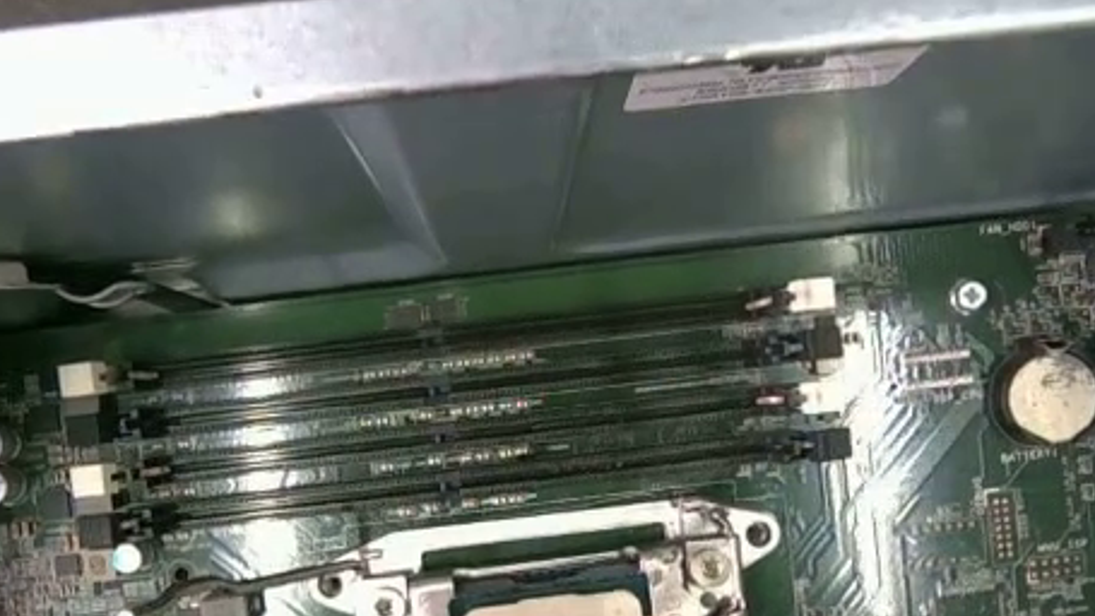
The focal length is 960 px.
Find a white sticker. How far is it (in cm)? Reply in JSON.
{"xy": [658, 95], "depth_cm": 10.2}
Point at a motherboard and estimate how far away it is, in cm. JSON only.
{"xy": [234, 593], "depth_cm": 20.7}
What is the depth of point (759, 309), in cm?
20.6
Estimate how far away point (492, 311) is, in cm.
20.9
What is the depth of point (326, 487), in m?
0.21
